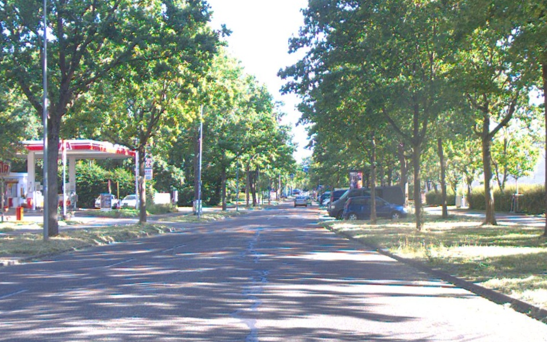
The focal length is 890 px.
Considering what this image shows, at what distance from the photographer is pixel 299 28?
112ft

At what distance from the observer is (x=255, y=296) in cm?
1333

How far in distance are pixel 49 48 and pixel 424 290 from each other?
803 inches

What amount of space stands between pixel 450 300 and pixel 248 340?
4784 mm

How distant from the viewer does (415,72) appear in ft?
109

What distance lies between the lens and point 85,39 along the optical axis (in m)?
33.5

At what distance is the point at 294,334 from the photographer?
383 inches

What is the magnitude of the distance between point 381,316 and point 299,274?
5.72m

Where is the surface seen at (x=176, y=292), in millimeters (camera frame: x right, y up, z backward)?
(-1503, -1805, -13742)

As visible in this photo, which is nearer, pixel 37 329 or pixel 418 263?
pixel 37 329

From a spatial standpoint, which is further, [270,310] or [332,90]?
[332,90]

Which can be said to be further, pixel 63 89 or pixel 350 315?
pixel 63 89

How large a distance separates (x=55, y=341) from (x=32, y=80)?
22.3 m

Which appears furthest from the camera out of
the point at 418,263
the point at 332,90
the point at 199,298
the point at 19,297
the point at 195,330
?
the point at 332,90

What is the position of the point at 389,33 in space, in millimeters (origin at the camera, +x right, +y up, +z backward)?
(3956, 4493, -30335)

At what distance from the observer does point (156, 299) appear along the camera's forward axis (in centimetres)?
1287

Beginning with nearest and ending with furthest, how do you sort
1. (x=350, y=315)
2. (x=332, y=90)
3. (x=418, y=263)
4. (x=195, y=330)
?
1. (x=195, y=330)
2. (x=350, y=315)
3. (x=418, y=263)
4. (x=332, y=90)

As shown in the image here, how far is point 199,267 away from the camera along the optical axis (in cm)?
1886

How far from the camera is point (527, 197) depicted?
194ft

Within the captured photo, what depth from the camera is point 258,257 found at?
70.8 ft

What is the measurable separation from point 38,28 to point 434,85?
526 inches

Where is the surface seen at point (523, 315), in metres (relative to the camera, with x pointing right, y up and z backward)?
(3.29, -1.81, -11.54)

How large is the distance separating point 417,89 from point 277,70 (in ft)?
23.3
